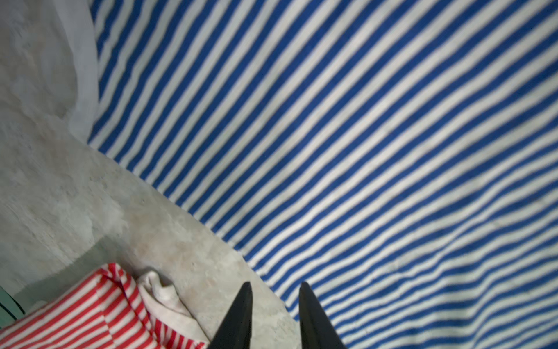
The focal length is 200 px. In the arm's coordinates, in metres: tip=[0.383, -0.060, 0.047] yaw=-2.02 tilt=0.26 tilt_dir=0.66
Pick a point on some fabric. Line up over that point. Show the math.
Fabric: at (94, 315)
Spot straight below the gripper: (287, 239)
Error right in the picture ≈ -0.150 m
Error up in the picture ≈ -0.070 m
Picture right, in the arm's axes = (cos(yaw), sin(yaw)) = (cos(-2.02), sin(-2.02)) = (-0.434, -0.901)
Picture up, in the arm's axes = (-sin(yaw), cos(yaw)) = (0.901, -0.434)
Move = error right * picture right + error up * picture up = -0.150 * (-0.434, -0.901) + (-0.070) * (0.901, -0.434) = (0.002, 0.166) m
New position = tip + move = (0.383, -0.060) + (0.002, 0.166) = (0.385, 0.106) m
Distance to move = sqrt(0.002^2 + 0.166^2) = 0.166 m
Lined up before moving (within 0.02 m)? 0.166 >= 0.02, so no
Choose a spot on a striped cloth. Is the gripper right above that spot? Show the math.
Striped cloth: at (347, 131)
Spot straight below the gripper: (287, 239)
Error right in the picture ≈ 0.030 m
Error up in the picture ≈ 0.067 m
Picture right, in the arm's axes = (cos(yaw), sin(yaw)) = (cos(-2.02), sin(-2.02)) = (-0.434, -0.901)
Picture up, in the arm's axes = (-sin(yaw), cos(yaw)) = (0.901, -0.434)
Move = error right * picture right + error up * picture up = 0.030 * (-0.434, -0.901) + 0.067 * (0.901, -0.434) = (0.047, -0.056) m
New position = tip + move = (0.383, -0.060) + (0.047, -0.056) = (0.430, -0.116) m
Distance to move = sqrt(0.047^2 + (-0.056)^2) = 0.073 m
Lined up (within 0.02 m)? 0.073 >= 0.02, so no
